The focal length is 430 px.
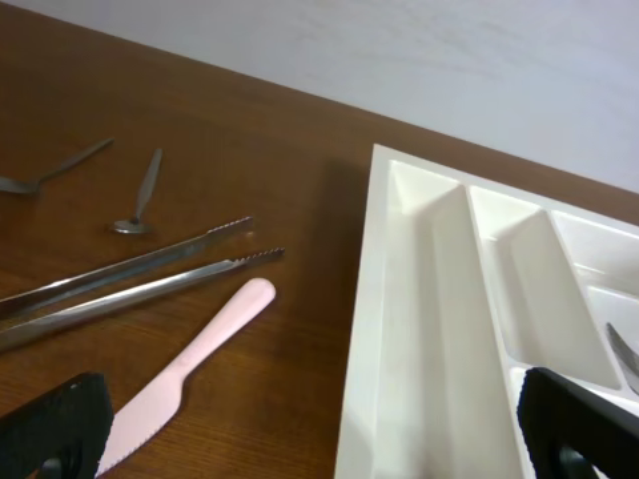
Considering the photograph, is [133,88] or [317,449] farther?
[133,88]

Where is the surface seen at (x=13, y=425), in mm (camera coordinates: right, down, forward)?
(-49, 30, 68)

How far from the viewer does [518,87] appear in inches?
21.81

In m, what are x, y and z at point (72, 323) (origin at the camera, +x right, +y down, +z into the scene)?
(-0.146, 0.050, 0.253)

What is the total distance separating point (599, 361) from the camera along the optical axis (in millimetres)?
272

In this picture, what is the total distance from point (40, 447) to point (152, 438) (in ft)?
0.54

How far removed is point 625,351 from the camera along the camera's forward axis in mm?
349

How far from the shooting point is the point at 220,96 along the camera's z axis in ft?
1.70

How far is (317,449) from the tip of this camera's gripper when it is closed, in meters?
0.16

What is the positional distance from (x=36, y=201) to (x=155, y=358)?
0.17m

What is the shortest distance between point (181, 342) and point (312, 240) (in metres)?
0.14

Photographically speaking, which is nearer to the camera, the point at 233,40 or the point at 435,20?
the point at 435,20

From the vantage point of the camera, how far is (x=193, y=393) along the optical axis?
242mm

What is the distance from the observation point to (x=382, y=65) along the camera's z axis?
55.9cm

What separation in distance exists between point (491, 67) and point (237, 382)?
496 mm

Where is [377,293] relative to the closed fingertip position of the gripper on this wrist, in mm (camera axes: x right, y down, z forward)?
(36, -2, 163)

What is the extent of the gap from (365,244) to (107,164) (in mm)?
238

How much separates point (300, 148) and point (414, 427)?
31.2 cm

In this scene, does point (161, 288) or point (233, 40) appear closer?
point (161, 288)

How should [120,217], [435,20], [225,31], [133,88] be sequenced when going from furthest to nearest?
[225,31] > [435,20] > [133,88] > [120,217]

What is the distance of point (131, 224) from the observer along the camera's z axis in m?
0.32

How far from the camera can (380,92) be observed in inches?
22.86

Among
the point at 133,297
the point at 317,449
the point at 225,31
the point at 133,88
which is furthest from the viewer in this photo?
the point at 225,31

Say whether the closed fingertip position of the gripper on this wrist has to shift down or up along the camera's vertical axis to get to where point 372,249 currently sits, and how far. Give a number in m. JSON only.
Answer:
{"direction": "up", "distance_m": 0.027}

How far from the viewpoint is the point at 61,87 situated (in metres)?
0.44

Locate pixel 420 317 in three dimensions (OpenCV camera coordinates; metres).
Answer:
(0.077, 0.060, 0.331)

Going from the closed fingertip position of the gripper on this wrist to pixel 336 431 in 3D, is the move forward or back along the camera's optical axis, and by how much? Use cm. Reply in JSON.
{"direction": "forward", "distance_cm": 15.1}
